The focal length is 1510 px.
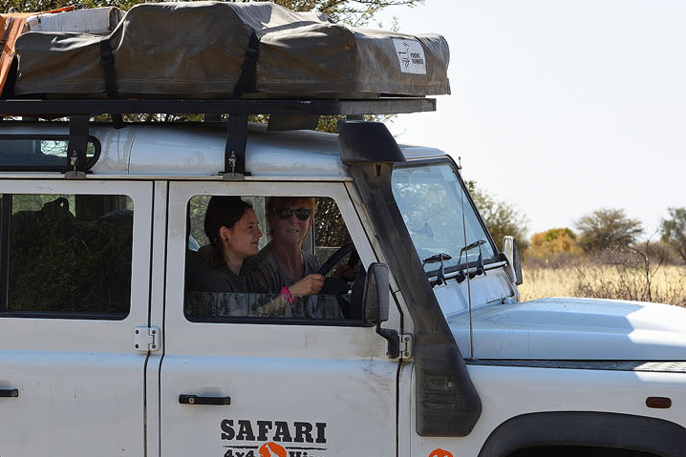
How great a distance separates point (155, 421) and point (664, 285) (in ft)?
49.3

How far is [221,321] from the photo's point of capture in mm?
5954

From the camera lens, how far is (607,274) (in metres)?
24.6

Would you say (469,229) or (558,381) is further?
(469,229)

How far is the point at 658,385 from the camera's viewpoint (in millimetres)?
5524

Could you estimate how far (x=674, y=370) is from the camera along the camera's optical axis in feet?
18.2

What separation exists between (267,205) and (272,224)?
0.11m

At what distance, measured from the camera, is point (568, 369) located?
566cm

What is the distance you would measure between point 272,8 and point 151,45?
60cm

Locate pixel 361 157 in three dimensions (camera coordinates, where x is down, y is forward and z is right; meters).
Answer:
(-0.27, 5.72, 0.07)

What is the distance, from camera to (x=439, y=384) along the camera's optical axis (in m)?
5.66

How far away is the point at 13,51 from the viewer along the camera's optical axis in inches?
244

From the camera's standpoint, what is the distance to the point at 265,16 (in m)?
6.16

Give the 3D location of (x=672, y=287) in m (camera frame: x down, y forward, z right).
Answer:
(0.76, 19.53, 4.18)

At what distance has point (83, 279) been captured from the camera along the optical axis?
6.07 m

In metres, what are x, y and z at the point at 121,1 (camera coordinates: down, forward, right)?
(-2.23, 14.87, -2.17)

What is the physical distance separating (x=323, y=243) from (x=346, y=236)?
0.95 ft

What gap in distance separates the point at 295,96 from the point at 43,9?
30.4 feet

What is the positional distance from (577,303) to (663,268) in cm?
2302
